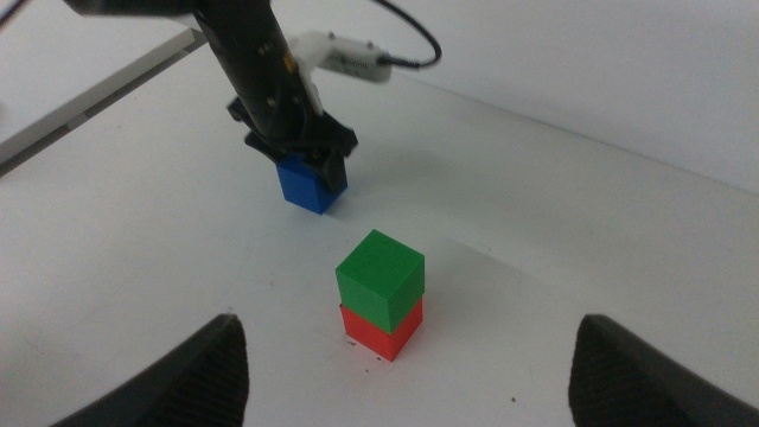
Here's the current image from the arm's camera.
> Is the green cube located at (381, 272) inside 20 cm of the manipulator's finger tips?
no
